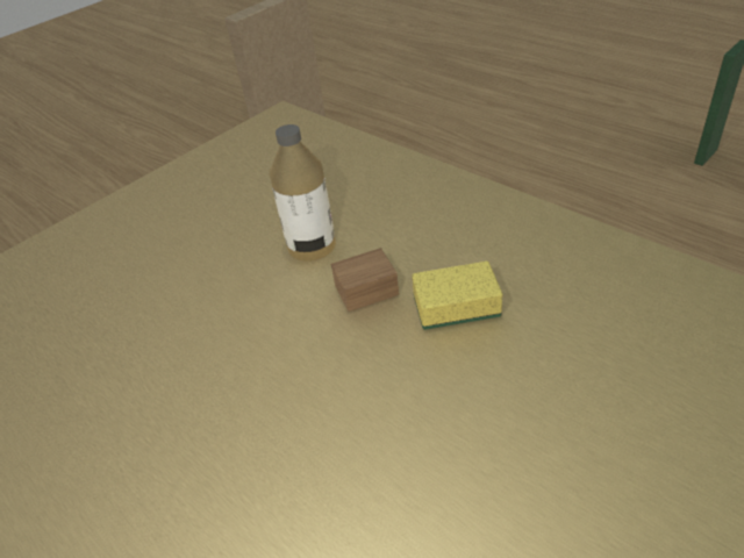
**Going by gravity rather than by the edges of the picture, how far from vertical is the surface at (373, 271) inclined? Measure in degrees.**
90 deg

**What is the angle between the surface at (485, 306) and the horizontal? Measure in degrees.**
90 deg

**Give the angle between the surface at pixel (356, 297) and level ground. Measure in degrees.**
90 deg

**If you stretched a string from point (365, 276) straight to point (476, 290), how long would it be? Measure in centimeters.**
13.4 cm

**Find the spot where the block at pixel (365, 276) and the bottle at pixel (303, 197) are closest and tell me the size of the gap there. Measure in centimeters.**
6.1 cm

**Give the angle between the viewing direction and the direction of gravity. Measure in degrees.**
48 deg

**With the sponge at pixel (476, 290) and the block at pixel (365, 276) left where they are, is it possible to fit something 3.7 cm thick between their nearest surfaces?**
No

